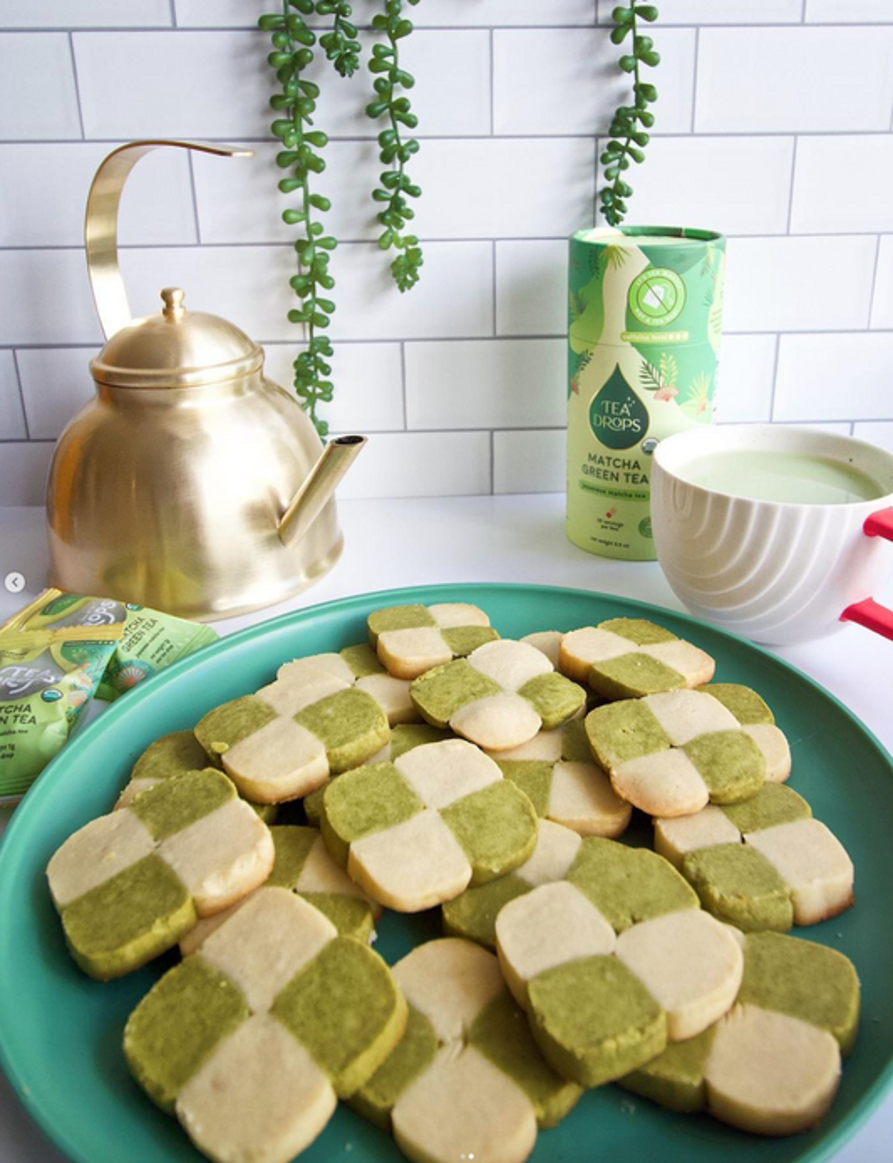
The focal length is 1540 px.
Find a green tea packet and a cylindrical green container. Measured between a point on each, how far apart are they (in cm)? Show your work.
Green tea packet: pixel (149, 649), depth ≈ 63.3 cm
Cylindrical green container: pixel (637, 371), depth ≈ 68.2 cm
Offset across the image ≈ 24.0 cm
Depth offset = 68.2 - 63.3 = 4.9 cm
Straight-line distance = sqrt(offset across the image^2 + depth offset^2) = sqrt(24.0^2 + 4.9^2) = 24.5 cm
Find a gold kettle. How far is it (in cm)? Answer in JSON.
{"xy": [185, 453], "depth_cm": 65.4}
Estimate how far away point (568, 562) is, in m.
0.742
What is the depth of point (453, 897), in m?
0.508
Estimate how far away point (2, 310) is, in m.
0.755
